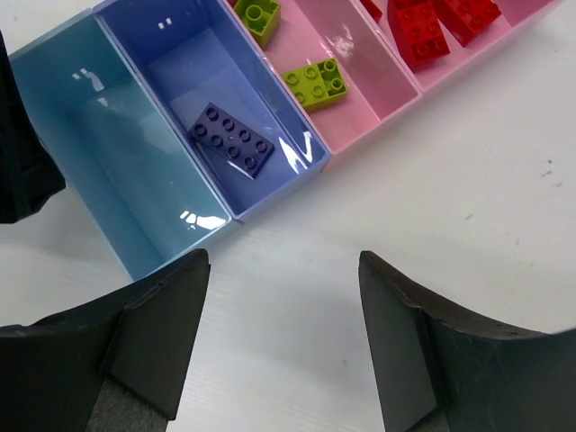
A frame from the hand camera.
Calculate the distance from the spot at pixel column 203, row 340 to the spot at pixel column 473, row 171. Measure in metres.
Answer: 0.268 meters
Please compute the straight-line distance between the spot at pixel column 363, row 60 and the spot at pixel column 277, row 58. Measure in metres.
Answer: 0.073 meters
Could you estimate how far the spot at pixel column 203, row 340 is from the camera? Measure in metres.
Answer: 0.282 meters
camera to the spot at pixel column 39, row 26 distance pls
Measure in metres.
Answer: 0.300 meters
